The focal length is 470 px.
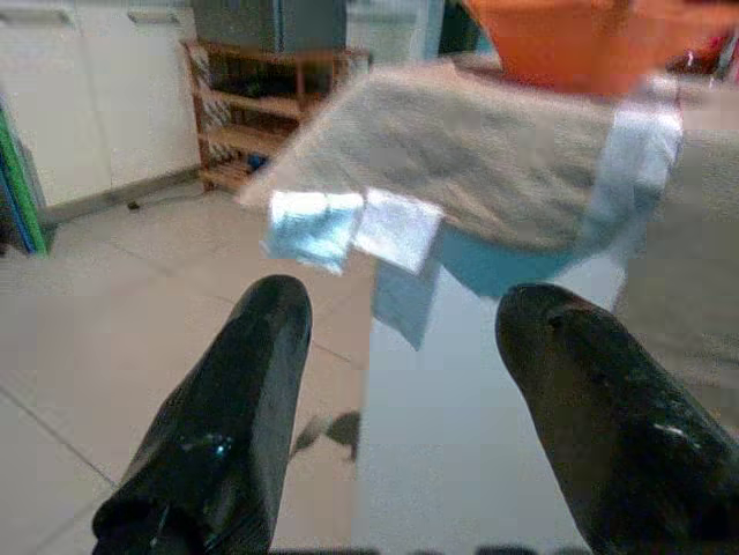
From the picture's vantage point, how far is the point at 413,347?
381 mm

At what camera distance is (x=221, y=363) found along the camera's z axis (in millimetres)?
67

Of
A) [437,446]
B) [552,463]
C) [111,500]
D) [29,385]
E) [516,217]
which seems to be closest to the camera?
[111,500]

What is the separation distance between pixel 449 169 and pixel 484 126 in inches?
1.26

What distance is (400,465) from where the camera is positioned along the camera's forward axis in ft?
1.489

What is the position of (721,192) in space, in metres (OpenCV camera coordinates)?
(0.167, -0.039, 0.220)

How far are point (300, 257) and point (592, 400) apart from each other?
28.3 cm

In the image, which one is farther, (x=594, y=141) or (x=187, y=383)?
(x=594, y=141)

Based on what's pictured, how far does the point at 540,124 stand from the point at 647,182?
0.197 ft

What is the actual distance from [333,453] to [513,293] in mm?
874

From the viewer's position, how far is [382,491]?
0.486 meters

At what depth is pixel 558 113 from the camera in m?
0.239

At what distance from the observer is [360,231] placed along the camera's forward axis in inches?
12.56

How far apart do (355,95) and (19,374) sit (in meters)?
1.072

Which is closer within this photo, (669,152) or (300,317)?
(300,317)

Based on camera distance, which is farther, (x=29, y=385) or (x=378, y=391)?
(x=29, y=385)

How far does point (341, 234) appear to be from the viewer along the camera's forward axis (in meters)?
0.324

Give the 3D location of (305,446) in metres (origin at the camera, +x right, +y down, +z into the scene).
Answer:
(-0.121, 0.334, 0.906)

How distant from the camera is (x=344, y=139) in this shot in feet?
1.017

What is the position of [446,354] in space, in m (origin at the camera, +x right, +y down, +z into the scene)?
(0.061, 0.063, 0.367)

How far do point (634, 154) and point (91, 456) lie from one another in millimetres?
978

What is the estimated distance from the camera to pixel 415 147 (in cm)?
28.7

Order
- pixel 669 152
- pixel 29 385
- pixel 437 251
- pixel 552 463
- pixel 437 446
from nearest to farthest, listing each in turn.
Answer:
pixel 552 463
pixel 669 152
pixel 437 251
pixel 437 446
pixel 29 385
